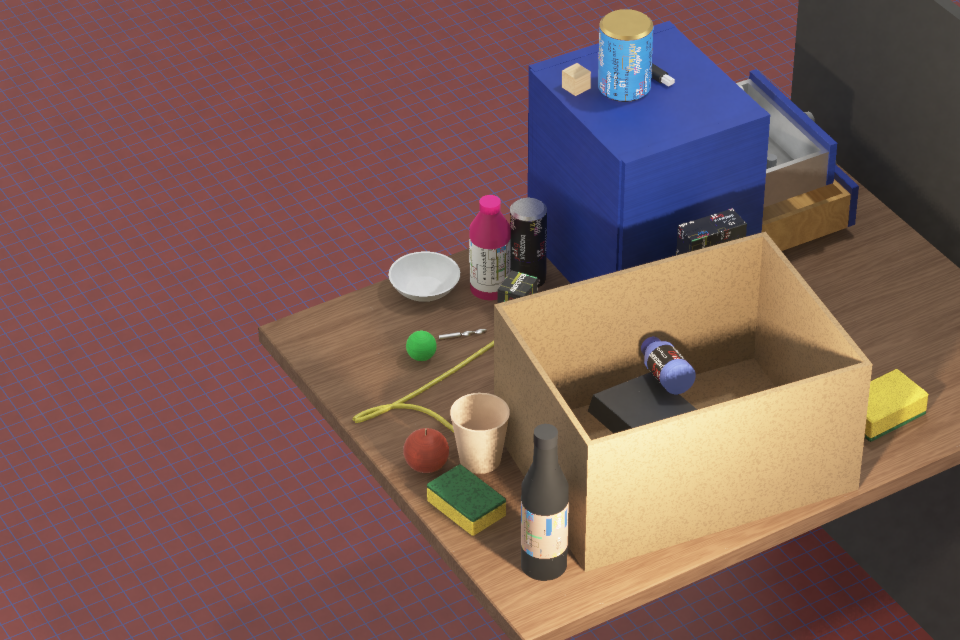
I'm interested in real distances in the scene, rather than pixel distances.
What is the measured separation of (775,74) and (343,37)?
896mm

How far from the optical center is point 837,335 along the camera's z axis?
12.209 feet

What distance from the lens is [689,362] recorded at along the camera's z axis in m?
3.960

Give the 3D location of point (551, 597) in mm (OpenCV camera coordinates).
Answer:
(91, 355, 3650)

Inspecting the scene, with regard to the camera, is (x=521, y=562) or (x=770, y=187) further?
(x=770, y=187)

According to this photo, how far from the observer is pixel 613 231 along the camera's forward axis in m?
3.954

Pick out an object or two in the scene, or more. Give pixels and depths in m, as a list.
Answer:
- sponge (466, 499): 3.745 m
- cube (576, 79): 3.966 m

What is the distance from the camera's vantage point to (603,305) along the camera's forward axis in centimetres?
382.7

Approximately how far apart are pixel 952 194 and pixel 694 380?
0.561m

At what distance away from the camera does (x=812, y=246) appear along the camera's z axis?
4205 millimetres

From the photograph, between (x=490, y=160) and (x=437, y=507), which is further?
(x=490, y=160)

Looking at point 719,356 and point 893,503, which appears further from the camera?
point 893,503

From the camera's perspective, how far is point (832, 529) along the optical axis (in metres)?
4.764

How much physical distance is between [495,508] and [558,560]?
12.9cm

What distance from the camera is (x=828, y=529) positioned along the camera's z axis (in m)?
4.776

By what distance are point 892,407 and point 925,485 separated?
0.613 meters

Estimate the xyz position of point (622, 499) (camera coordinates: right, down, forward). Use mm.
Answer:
(181, 228, 3629)

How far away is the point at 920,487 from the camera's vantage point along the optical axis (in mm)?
4469
